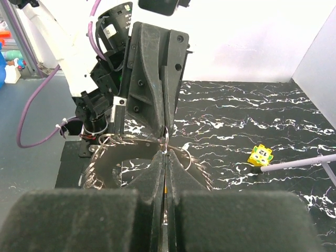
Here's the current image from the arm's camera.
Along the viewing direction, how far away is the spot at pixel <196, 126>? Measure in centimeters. approx. 64.1 cm
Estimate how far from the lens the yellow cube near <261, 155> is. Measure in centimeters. approx. 56.3 cm
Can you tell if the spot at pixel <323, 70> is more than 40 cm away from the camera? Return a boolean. true
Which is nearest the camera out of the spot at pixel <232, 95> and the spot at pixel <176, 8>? the spot at pixel <176, 8>
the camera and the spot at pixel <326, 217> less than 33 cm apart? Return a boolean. false
